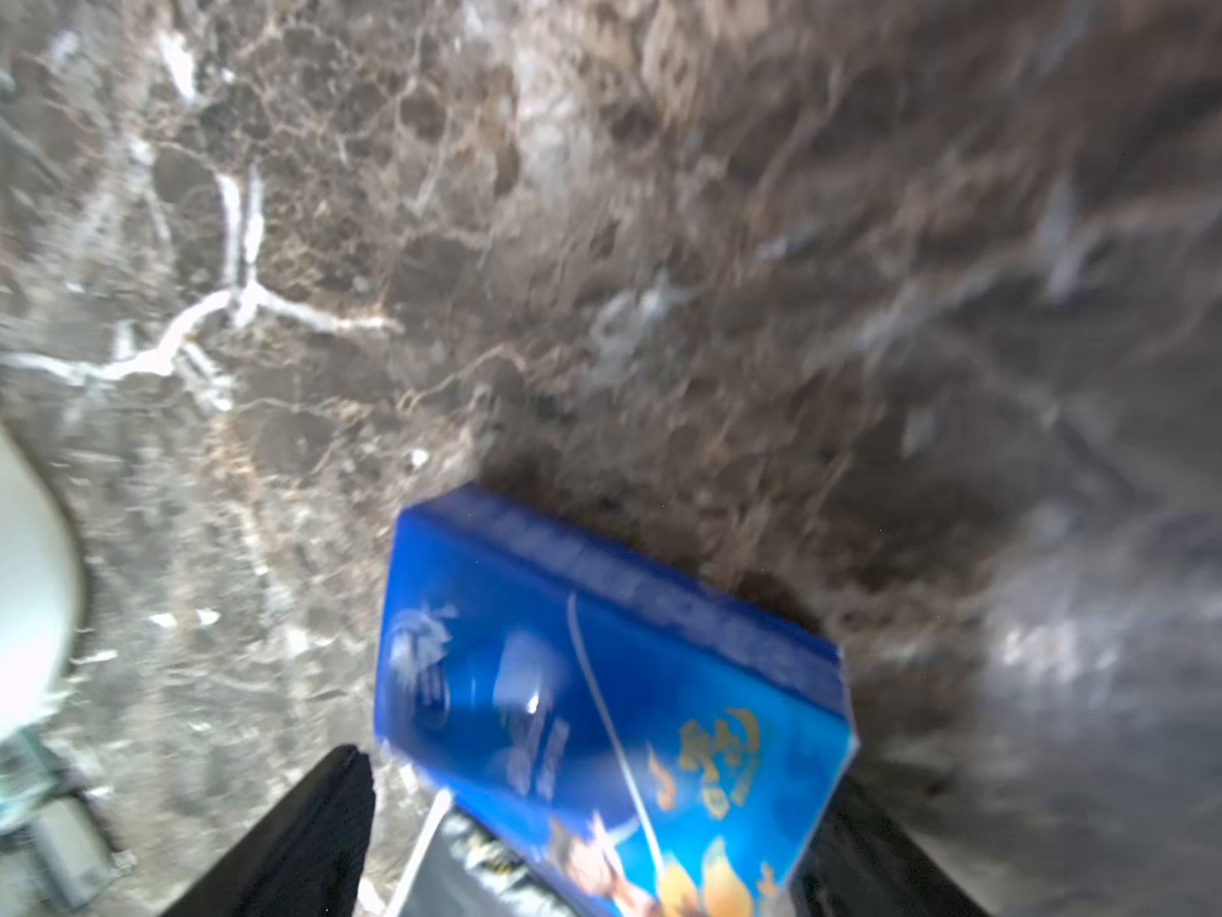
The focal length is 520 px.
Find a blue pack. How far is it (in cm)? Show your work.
Location: (628, 717)
Endpoints: (382, 631), (816, 825)
Size in the image = √((816 − 382)² + (825 − 631)²) = 475 px
Actual size ≈ 7.0 cm
Distance = focal length × actual size ÷ size in the image = 520 × 7.0 ÷ 475 = 7.7 cm
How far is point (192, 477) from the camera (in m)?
0.15
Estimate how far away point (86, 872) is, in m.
0.25
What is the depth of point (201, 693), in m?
0.18
